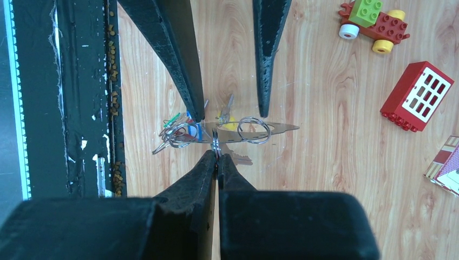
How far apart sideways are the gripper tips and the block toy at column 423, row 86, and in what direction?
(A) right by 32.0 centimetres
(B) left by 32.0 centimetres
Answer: (A)
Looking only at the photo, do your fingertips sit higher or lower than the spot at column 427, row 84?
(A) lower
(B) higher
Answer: (A)
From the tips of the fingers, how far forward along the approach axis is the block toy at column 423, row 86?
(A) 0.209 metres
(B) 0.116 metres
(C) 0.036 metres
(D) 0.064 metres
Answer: (A)
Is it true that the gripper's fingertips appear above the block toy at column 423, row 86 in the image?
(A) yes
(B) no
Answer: (B)
